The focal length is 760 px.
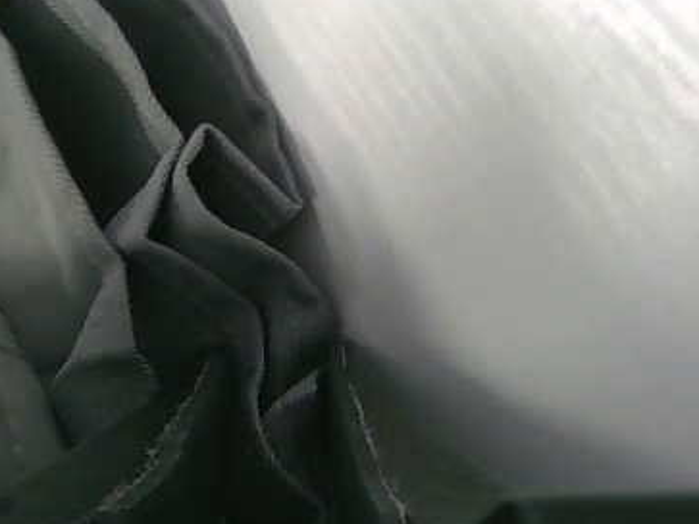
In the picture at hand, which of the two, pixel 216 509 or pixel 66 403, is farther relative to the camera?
pixel 66 403

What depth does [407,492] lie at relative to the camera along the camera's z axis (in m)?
0.077

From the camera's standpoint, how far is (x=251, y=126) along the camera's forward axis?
142 millimetres

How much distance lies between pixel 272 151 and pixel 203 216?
0.066 ft

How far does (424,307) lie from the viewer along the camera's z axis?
13.0 centimetres

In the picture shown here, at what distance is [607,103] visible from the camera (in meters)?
0.094

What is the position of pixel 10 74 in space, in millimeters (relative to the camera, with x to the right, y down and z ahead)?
(-67, -37, 146)

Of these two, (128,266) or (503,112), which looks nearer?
(503,112)

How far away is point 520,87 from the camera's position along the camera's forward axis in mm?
103

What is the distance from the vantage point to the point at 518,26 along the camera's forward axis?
0.100m

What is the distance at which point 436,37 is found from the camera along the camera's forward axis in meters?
0.111

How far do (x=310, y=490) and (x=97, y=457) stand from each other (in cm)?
6.0

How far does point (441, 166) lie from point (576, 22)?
3.1cm

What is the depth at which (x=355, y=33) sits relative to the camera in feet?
0.408

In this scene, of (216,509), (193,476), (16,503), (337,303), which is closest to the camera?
(16,503)

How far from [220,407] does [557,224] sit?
0.060 meters

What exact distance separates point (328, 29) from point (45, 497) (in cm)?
8.8

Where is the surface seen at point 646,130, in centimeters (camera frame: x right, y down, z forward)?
(3.5, -1.5, 9.1)

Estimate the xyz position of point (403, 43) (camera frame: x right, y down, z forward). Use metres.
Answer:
(0.008, -0.033, 0.117)

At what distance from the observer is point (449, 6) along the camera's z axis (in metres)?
0.108

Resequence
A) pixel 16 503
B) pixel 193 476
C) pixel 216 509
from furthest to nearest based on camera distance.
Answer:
pixel 216 509, pixel 193 476, pixel 16 503

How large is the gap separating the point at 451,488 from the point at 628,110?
49mm
